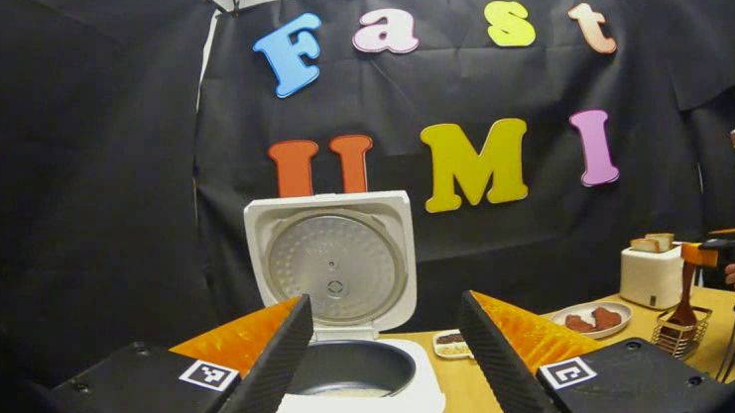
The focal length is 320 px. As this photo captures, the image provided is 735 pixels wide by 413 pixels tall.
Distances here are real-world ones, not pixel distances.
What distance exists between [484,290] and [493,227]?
0.701ft

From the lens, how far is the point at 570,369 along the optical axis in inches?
2.62

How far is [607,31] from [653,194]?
698 millimetres

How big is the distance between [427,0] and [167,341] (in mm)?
1486

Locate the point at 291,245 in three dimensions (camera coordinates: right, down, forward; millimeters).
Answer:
(-109, 65, 445)

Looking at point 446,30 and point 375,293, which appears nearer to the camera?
point 375,293

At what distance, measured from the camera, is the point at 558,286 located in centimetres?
81.6

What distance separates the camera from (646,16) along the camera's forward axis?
25.20 inches

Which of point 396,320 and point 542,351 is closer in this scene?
point 542,351

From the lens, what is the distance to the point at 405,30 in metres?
0.871

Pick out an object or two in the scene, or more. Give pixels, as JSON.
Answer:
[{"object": "white rice cooker", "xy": [358, 412]}, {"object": "holder", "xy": [680, 338]}]

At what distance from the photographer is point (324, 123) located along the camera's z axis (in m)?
0.892

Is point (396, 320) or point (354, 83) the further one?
point (354, 83)

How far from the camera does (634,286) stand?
1.721 feet

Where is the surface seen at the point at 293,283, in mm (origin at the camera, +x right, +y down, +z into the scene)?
(-111, 133, 453)

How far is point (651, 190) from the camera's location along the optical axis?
0.721 m

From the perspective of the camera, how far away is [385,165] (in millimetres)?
873

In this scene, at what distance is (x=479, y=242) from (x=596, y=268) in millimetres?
414
